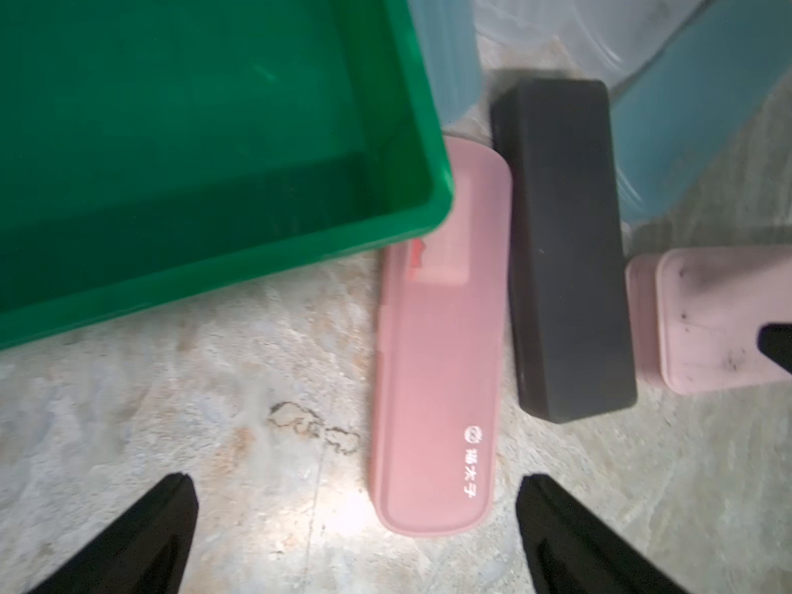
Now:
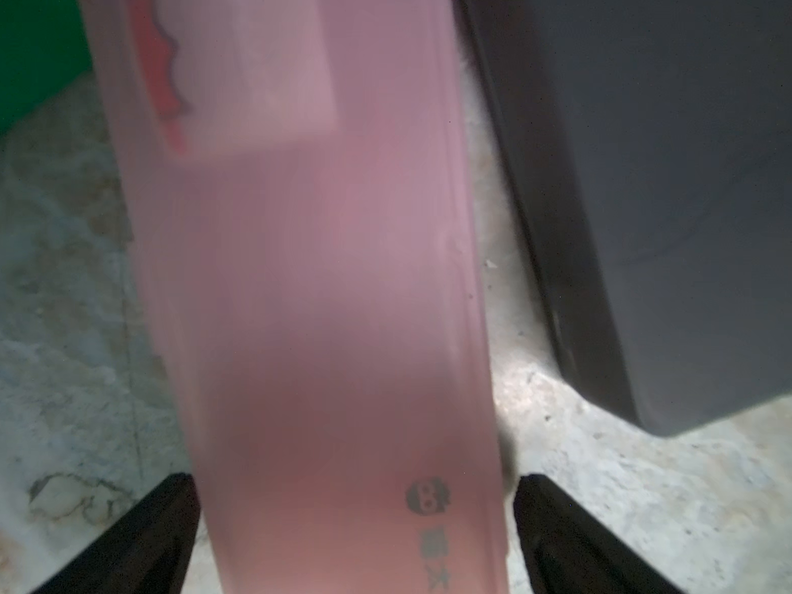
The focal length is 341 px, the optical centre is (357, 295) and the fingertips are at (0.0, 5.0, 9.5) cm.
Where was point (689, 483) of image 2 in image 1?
[561, 465]
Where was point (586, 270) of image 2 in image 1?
[539, 358]
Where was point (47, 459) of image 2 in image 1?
[287, 393]
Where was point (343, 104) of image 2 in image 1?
[468, 276]
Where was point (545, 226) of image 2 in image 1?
[523, 338]
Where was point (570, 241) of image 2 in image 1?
[534, 347]
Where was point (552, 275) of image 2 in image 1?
[523, 357]
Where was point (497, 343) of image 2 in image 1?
[499, 382]
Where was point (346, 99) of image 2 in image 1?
[469, 274]
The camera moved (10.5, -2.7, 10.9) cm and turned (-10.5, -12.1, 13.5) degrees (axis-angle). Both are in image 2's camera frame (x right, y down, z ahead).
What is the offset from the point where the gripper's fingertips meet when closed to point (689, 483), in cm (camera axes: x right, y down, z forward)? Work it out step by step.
In image 1: (561, 465)
Lens distortion: small
Corrected for the turn = (561, 465) rotated by (10.5, 12.1, -13.5) degrees = (689, 350)
Disparity in y = 350 - 483 = -133 px
Pixels from centre = 350 - 295 = 55 px
Depth = (focal length * move down - pixels from centre * move ahead) / disparity = (341 * (-2.7) - 55 * 10.9) / (-133) = (-920.7 - 599.5) / (-133) = -1520.2 / (-133) = 11.4 cm
Right of the camera: about 11.2 cm
Down from the camera: about 5.9 cm
From the fingertips = (right, down, depth) - fingertips = (11.2, 5.9, 11.4) - (0.0, 5.0, 9.5) = (11.2, 0.9, 1.9) cm
Between the fingers? no
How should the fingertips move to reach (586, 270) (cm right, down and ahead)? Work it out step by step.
In image 1: (539, 358)
Lens distortion: small
Corrected for the turn = (539, 358) rotated by (10.5, 12.1, -13.5) degrees = (647, 240)
Disparity in x = 647 - 586 = 61 px
Pixels from centre = 647 - 357 = 290 px
Depth = (focal length * move right - pixels from centre * move ahead) / disparity = (341 * 10.5 - 290 * 10.9) / 61 = (3580.5 - 3161) / 61 = 419.5 / 61 = 6.9 cm
Right of the camera = (x - centre x) * depth / focal length = (586 - 357) * 6.9 / 341 = 4.6 cm
Down from the camera = (y - centre y) * depth / focal length = (270 - 295) * 6.9 / 341 = -0.5 cm
From the fingertips = (right, down, depth) - fingertips = (4.6, -0.5, 6.9) - (0.0, 5.0, 9.5) = (4.6, -5.5, -2.6) cm
Between the fingers? no
